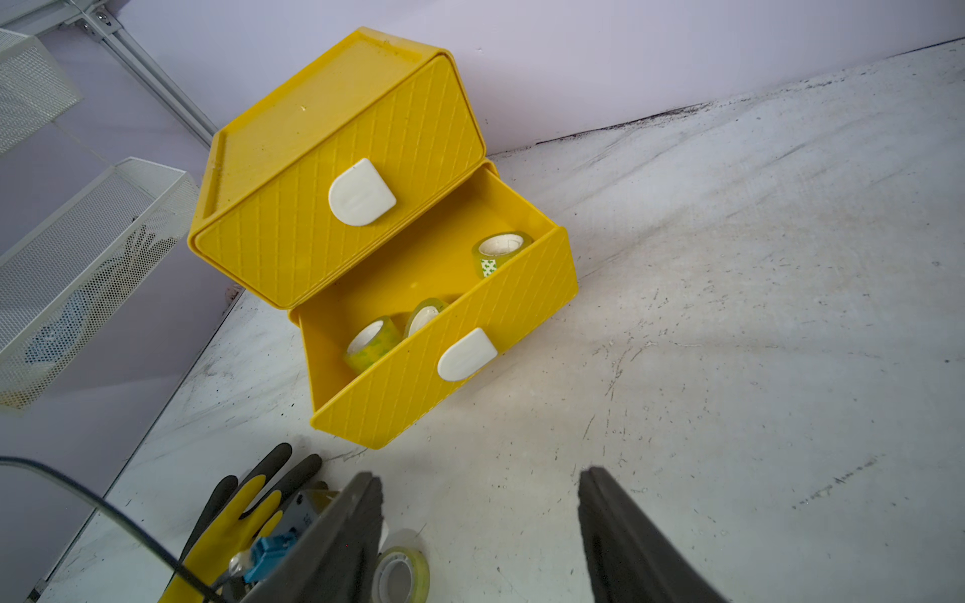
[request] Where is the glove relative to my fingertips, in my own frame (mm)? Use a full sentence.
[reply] My fingers reach the glove once I move 230 millimeters to the left, 231 millimeters down and 122 millimeters forward.
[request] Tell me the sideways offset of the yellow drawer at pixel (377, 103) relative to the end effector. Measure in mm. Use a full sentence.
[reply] With respect to the gripper tips, the lateral displacement of the yellow drawer at pixel (377, 103) is 61 millimeters to the left.
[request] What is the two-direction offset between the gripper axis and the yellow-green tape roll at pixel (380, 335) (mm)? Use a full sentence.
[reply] In gripper coordinates, pointing the fingers straight at the yellow-green tape roll at pixel (380, 335) calls for a shift of 75 millimeters to the left and 52 millimeters down.
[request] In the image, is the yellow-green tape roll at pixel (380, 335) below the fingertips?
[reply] No.
